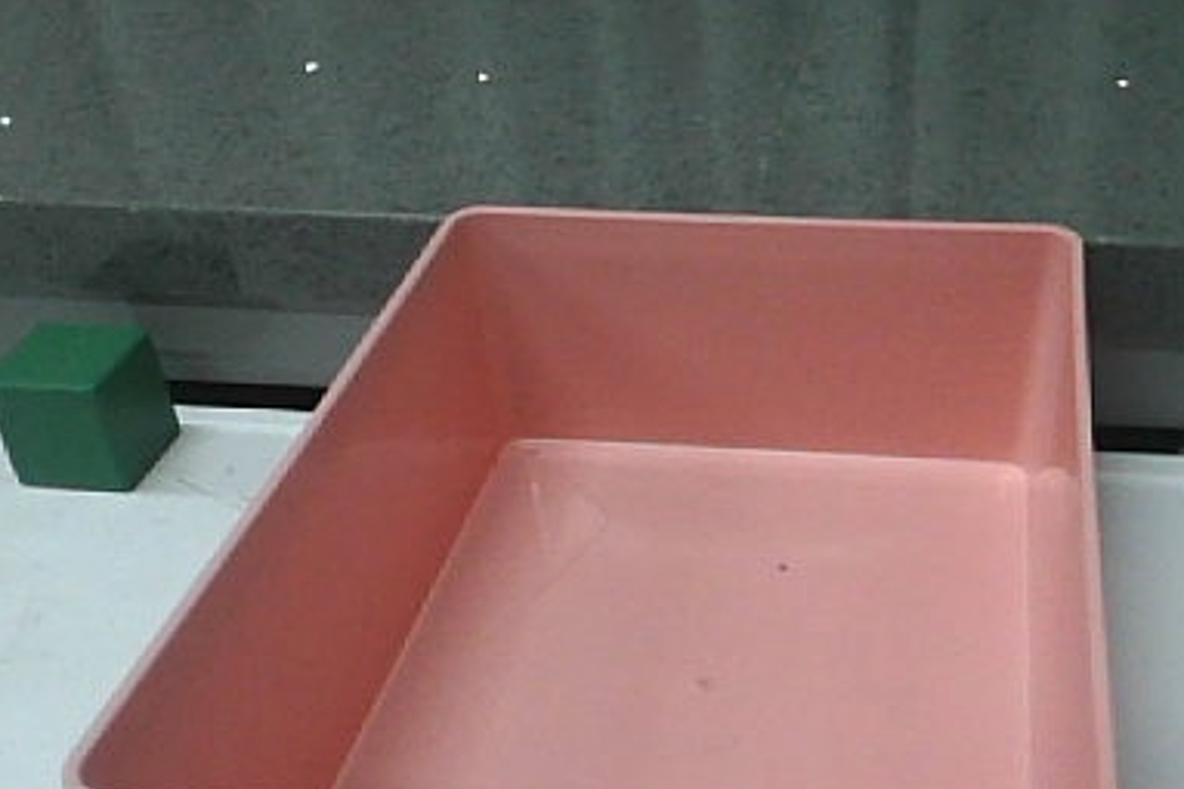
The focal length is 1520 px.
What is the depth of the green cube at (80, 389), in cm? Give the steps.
Physical span ≈ 6.5 cm
Edge pixels: (80, 326), (80, 487)
Span in the image = 487 − 326 = 161 px
Depth = focal length × physical span / span in the image = 1520 × 6.5 / 161 = 61.4 cm
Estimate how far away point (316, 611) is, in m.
0.470
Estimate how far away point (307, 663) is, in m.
0.464
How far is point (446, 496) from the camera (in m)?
0.571
